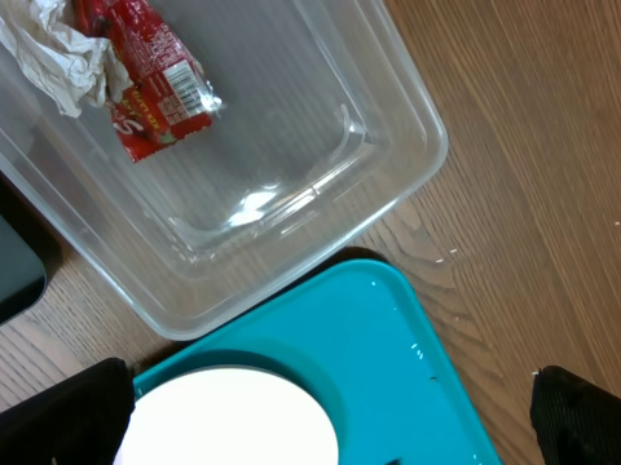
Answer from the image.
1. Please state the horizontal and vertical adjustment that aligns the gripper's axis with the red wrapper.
left: 4.1 inches, then up: 1.2 inches
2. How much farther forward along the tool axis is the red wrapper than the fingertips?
about 7.8 inches
